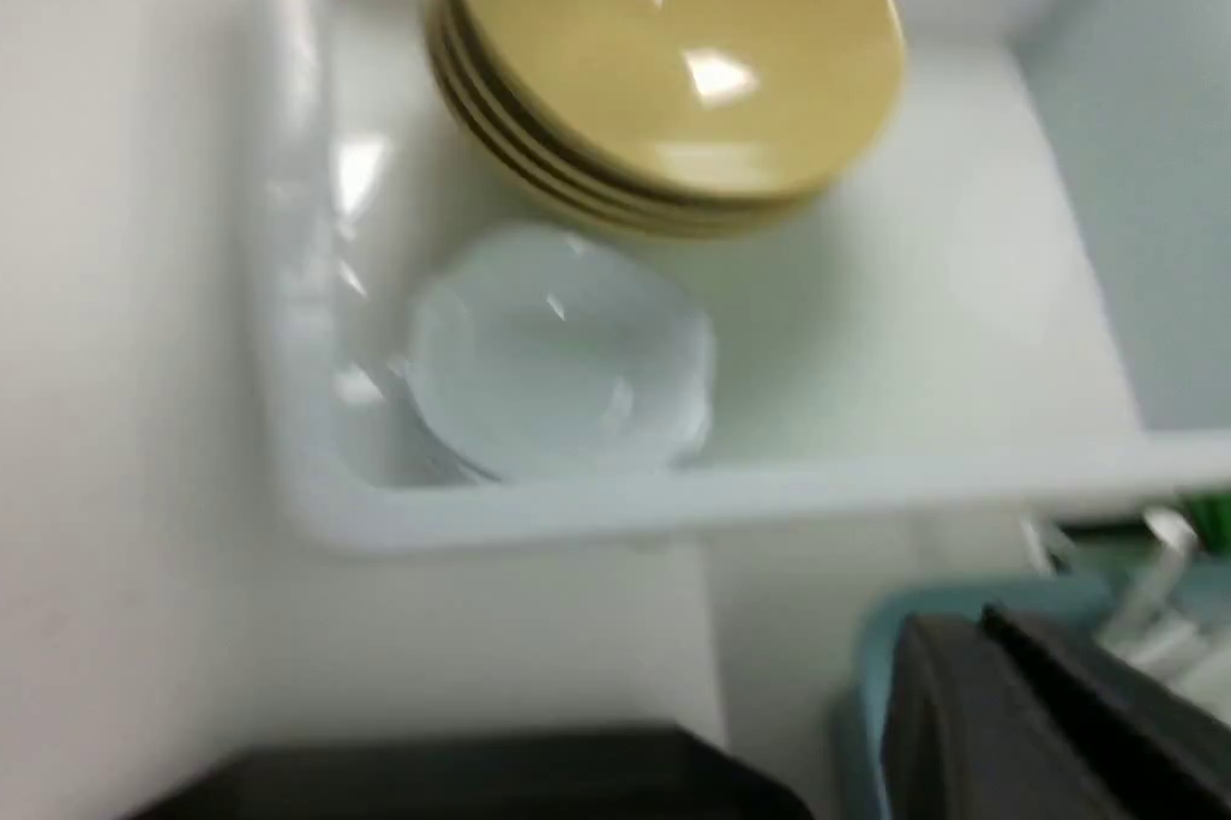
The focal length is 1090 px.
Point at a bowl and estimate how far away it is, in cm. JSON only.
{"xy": [562, 342], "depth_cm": 45.8}
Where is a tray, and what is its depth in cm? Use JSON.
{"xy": [1020, 330], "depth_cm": 57.9}
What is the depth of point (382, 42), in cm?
55.6
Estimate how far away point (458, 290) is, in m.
0.44
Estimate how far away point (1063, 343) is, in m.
0.58
